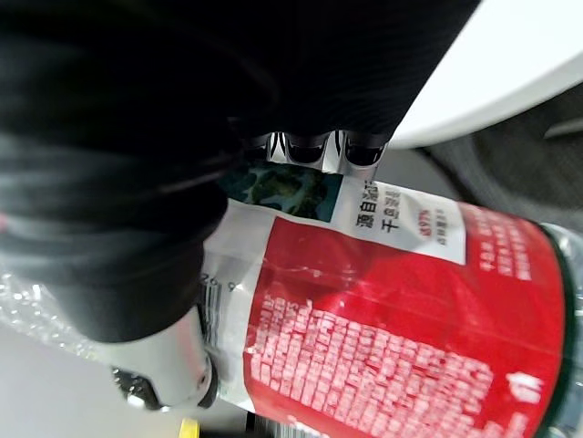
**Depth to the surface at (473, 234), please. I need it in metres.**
0.084 metres

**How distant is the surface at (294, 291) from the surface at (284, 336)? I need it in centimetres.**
1.3 centimetres

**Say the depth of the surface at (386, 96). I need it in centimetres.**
6.3 centimetres

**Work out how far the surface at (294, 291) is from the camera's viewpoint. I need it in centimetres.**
7.8 centimetres

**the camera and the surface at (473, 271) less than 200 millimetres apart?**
yes

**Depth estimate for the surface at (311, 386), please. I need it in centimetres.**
8.1 centimetres

